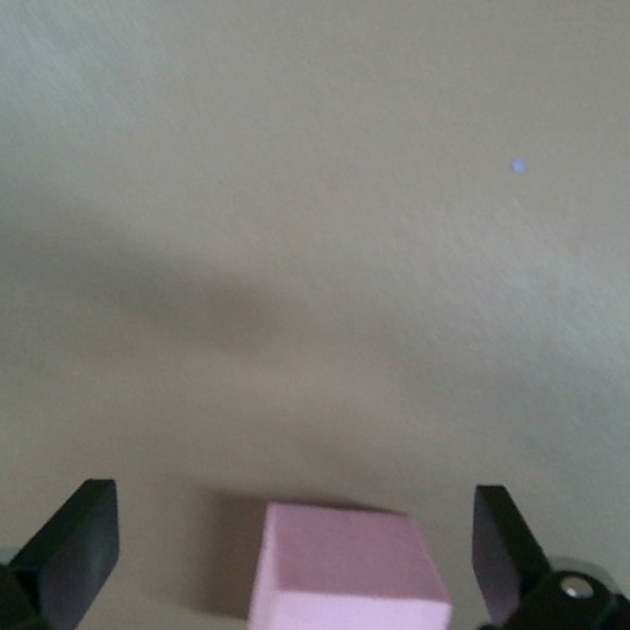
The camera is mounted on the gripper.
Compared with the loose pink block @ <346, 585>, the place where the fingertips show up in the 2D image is higher.
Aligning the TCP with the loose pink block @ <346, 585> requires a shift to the right.
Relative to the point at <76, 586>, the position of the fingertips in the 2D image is higher.
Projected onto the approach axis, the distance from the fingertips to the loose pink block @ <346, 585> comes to 48 mm.
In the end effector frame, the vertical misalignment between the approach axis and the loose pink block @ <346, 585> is 50 mm down.
